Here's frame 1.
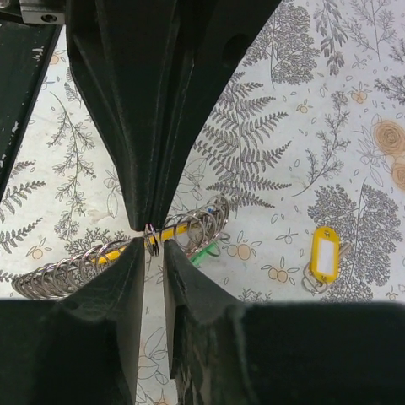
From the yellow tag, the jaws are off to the left as seen in the photo.
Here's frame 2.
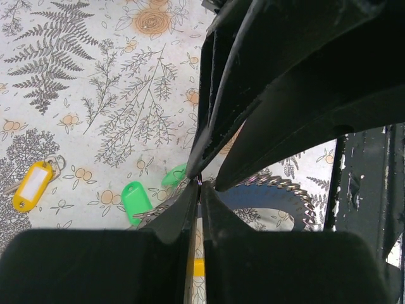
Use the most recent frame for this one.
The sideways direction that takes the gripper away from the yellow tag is right.
